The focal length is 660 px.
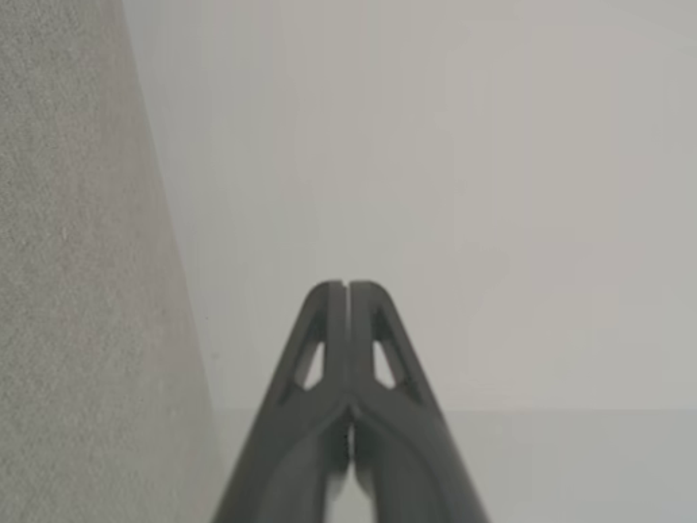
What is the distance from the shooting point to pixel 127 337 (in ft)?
1.232

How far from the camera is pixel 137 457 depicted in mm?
396

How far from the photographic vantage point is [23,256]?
0.261 metres

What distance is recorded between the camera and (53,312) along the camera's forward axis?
0.286 meters

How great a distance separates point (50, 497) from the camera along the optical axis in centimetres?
29.4

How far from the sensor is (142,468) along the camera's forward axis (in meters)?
0.407
